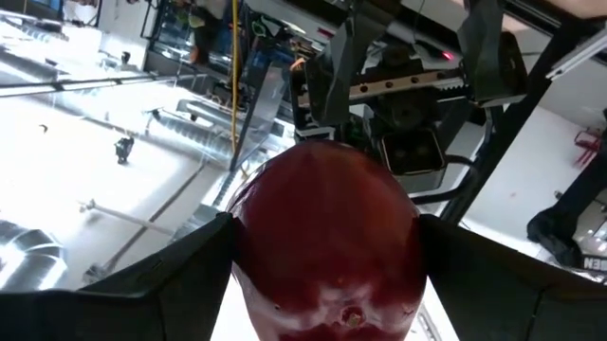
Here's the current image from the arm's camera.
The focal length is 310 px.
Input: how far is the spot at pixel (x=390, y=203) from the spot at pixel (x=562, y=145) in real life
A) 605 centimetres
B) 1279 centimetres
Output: A)
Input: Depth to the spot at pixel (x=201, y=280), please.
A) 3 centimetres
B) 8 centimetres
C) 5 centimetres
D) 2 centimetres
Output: B)
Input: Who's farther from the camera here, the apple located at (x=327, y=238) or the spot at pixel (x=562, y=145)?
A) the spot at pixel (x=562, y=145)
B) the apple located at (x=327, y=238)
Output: A)
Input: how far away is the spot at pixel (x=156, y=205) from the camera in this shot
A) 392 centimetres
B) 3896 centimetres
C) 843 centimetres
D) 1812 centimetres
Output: A)
